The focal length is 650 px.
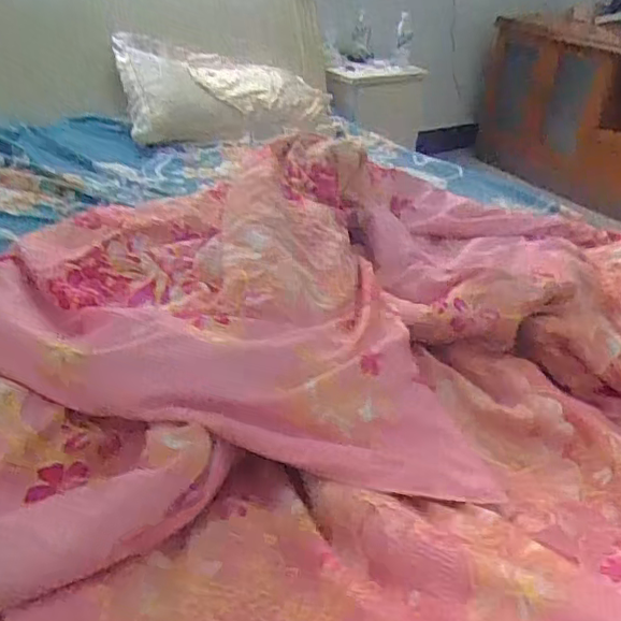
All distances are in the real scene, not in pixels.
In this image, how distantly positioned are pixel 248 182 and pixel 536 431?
559mm

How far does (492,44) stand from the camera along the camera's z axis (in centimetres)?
249.6

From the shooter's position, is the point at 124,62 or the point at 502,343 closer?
the point at 502,343

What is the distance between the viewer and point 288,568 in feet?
1.965

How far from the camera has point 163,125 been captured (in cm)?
177.1

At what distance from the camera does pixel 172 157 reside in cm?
171.8

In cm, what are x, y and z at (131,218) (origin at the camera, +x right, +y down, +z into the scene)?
(-26.3, -13.5, 96.0)

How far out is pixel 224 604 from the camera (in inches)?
22.78

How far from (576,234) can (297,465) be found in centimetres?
95.0

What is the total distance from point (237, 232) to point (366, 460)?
0.379 meters

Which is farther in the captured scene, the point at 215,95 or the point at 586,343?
the point at 215,95

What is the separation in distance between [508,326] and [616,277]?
42.1 centimetres

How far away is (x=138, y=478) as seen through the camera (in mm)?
620

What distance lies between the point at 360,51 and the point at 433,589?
7.405 feet

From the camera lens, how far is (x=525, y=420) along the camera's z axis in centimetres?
83.2

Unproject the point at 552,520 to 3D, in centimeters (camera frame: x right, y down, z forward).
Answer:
(25.8, 22.4, 69.6)

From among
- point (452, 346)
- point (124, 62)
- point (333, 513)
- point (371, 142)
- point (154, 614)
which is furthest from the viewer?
point (371, 142)

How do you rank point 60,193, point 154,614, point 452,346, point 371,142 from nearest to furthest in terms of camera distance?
1. point 154,614
2. point 452,346
3. point 60,193
4. point 371,142

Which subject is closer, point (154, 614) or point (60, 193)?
point (154, 614)

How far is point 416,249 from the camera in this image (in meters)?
1.188

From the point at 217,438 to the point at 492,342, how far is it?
44.5 cm

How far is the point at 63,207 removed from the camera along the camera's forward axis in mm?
1362

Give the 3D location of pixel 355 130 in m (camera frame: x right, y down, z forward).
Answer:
(0.141, -0.567, 2.056)
